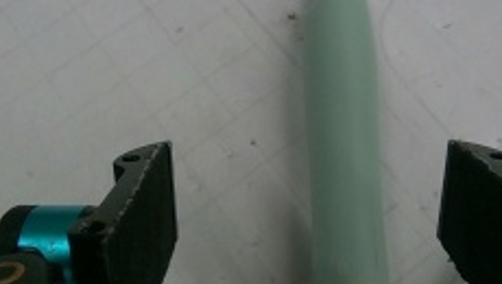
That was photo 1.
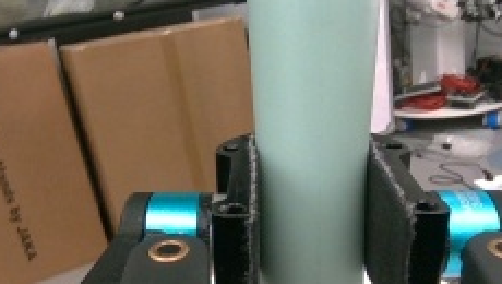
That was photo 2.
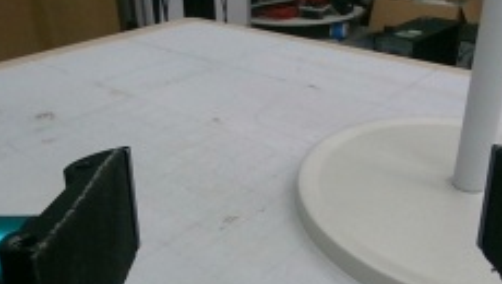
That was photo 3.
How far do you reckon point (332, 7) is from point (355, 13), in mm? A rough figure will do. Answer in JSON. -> {"result_mm": 153}
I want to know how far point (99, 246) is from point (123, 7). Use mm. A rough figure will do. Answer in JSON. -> {"result_mm": 2460}
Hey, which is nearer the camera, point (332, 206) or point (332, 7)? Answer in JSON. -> {"result": "point (332, 206)"}
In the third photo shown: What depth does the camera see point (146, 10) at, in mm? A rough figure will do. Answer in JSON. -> {"result_mm": 1657}
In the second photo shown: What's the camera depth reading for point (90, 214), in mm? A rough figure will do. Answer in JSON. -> {"result_mm": 2134}
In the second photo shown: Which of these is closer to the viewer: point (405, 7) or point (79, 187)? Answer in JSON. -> {"result": "point (79, 187)"}
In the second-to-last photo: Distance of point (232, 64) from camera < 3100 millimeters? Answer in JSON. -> {"result": true}
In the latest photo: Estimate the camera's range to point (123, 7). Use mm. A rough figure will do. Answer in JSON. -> {"result_mm": 2370}
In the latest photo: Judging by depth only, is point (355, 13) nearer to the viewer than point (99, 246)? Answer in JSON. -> {"result": false}
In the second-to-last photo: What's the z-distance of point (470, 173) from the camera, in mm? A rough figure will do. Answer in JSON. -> {"result_mm": 2288}
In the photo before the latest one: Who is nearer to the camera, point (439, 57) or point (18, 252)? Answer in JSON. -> {"result": "point (18, 252)"}
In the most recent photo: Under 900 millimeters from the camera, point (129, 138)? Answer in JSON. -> {"result": true}
